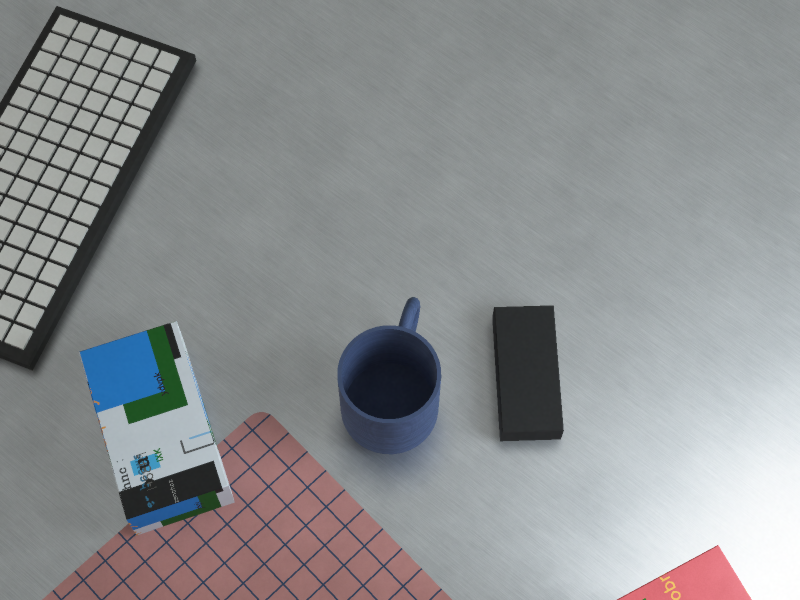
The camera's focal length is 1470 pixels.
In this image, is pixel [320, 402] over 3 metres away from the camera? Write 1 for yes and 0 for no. 0
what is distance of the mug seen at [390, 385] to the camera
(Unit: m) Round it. About 1.13 metres.
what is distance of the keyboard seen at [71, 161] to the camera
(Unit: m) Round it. The depth is 1.19 metres.
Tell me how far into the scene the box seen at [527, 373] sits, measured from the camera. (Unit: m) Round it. Looks like 1.12 metres.
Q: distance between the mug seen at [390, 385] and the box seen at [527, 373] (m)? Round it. It comes to 0.11 metres.
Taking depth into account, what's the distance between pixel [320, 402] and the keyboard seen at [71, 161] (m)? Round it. Somewhere around 0.29 metres.
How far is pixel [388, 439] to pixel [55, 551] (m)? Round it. roughly 0.26 metres
